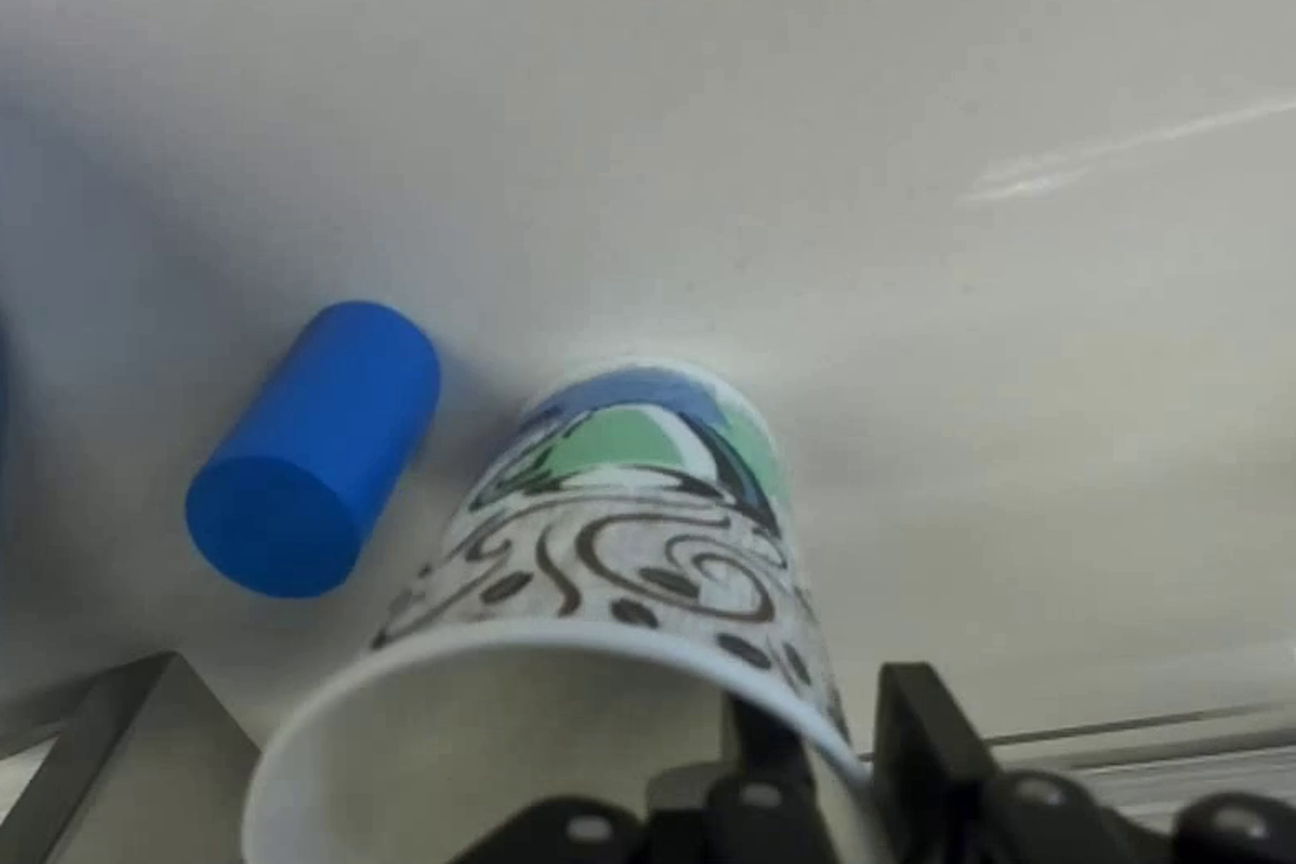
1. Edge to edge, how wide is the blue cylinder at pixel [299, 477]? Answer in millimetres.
around 26 millimetres
